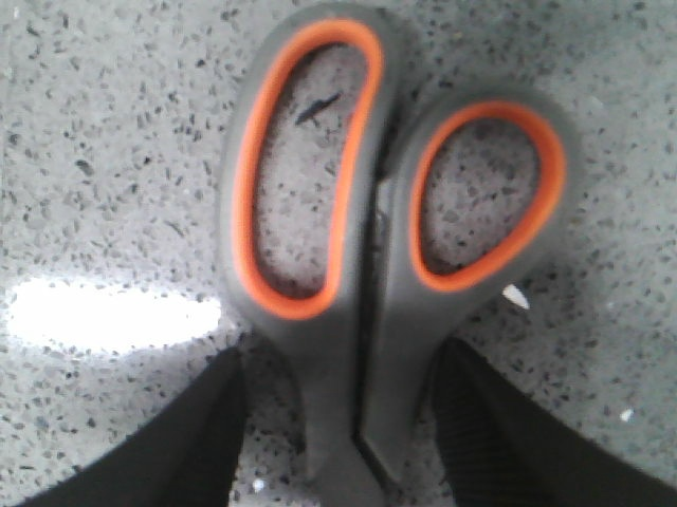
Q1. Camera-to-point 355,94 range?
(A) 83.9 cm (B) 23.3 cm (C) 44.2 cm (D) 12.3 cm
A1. (D)

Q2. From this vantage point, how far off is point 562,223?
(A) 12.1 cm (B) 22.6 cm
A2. (A)

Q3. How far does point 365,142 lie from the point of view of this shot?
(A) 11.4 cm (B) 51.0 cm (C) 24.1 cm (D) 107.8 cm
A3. (A)

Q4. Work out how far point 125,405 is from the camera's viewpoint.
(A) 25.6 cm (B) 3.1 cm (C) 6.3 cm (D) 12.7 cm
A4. (D)

